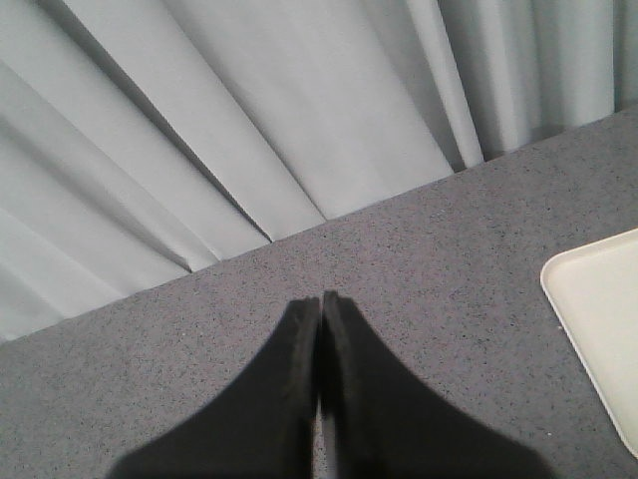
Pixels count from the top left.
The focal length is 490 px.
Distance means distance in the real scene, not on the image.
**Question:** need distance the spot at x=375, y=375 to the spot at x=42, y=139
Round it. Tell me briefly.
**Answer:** Around 63 cm.

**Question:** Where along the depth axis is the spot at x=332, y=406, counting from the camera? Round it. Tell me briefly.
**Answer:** 9 cm.

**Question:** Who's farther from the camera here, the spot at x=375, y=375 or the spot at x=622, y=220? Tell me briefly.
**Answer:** Looks like the spot at x=622, y=220.

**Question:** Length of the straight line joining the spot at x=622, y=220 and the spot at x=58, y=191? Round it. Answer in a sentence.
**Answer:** The distance is about 66 cm.

